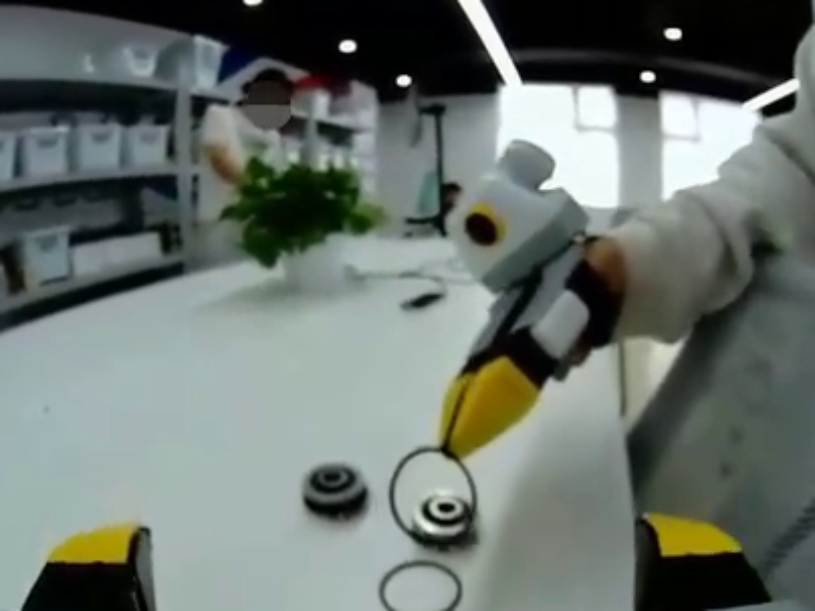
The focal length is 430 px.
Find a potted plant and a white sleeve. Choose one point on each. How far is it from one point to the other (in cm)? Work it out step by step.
Potted plant: pixel (291, 208), depth: about 84.8 cm
White sleeve: pixel (686, 247), depth: about 25.7 cm
Offset across the image: about 45.9 cm
Depth offset = 84.8 - 25.7 = 59.1 cm
Distance = sqrt(offset across the image^2 + depth offset^2) = sqrt(45.9^2 + 59.1^2) = 74.8 cm
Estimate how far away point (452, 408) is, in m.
0.209
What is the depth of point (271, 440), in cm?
35.9
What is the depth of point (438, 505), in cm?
24.7
